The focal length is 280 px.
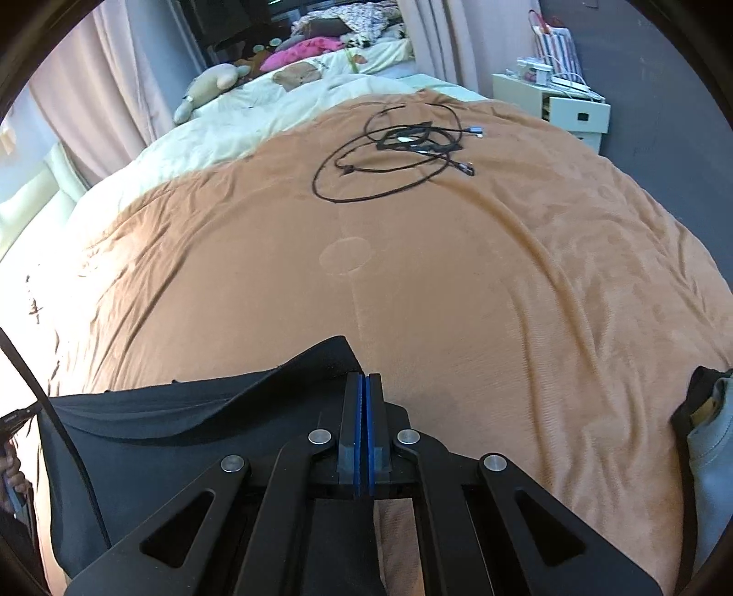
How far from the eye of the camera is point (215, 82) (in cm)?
75.5

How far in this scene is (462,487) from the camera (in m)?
0.06

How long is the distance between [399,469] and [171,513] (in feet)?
0.20

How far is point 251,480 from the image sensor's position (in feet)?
0.21

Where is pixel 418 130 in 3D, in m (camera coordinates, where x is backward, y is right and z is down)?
(-0.367, 0.087, -0.268)

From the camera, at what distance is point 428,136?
0.35 metres

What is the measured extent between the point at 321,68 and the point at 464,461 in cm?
121.8

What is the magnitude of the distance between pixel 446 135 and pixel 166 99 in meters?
1.20

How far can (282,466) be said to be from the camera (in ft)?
0.21

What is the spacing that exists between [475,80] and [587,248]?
1143 millimetres

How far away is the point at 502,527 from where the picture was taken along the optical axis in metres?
0.04

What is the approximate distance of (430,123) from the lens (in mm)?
377

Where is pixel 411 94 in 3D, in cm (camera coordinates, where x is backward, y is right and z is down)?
(-45.5, 10.0, -43.1)

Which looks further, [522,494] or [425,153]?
[425,153]

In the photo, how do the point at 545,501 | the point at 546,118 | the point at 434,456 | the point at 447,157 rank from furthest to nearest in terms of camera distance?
the point at 546,118
the point at 447,157
the point at 434,456
the point at 545,501

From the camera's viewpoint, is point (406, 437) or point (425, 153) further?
point (425, 153)

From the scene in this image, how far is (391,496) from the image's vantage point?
6.6cm
